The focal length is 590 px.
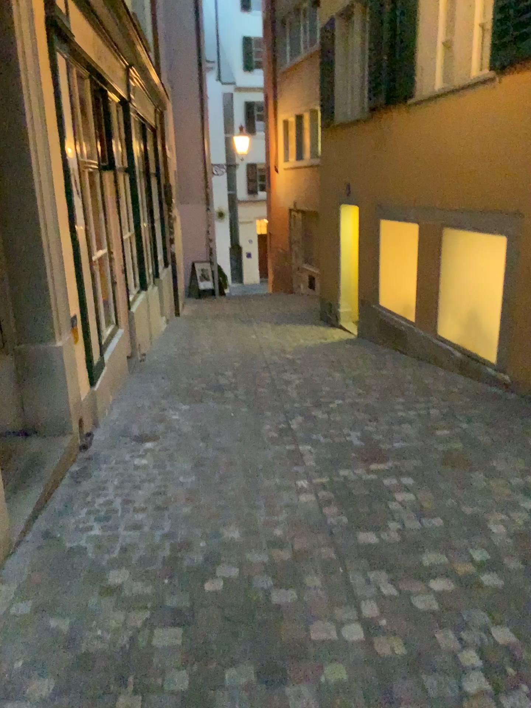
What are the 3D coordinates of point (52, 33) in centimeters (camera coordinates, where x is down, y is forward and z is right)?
(-196, 367, -133)

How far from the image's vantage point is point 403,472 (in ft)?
11.1

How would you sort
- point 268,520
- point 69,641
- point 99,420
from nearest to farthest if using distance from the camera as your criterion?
point 69,641, point 268,520, point 99,420

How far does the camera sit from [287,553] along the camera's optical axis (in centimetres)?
247

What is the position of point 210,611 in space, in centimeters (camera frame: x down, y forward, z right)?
(95, 210, -19)

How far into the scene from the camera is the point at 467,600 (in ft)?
7.18

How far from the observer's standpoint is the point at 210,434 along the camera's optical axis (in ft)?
13.4

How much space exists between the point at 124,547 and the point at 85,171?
111 inches

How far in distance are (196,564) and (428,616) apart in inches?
36.4

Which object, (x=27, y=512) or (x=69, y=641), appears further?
(x=27, y=512)

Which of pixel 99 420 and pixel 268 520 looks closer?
pixel 268 520

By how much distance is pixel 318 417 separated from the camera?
4410 millimetres

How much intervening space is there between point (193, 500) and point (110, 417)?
1.63 meters

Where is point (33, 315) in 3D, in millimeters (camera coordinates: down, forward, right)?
(-183, 3469, -1369)

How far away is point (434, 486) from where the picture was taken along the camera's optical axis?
10.5 ft

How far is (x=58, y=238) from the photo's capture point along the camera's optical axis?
3.69 meters

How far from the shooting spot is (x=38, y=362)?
355 cm

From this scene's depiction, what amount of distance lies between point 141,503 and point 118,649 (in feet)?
3.69

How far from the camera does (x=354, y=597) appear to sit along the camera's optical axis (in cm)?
219

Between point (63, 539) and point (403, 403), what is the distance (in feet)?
9.40

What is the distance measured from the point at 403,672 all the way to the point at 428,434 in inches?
90.9

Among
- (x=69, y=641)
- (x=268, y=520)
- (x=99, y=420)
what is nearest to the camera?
(x=69, y=641)
